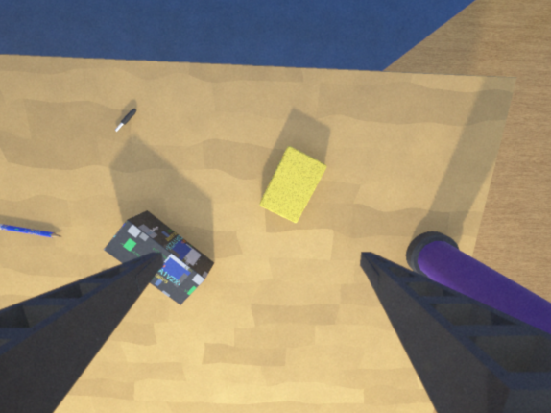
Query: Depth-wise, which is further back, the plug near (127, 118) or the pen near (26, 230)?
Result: The pen is more distant.
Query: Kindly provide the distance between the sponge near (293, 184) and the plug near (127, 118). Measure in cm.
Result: It comes to 29.3 centimetres.
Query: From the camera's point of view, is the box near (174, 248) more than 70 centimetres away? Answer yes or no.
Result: No
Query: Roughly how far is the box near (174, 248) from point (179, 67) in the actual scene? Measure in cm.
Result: About 29.5 centimetres apart.
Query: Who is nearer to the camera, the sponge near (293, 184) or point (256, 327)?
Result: The sponge near (293, 184) is in front.
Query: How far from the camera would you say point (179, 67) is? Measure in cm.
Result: That's 34.1 centimetres.
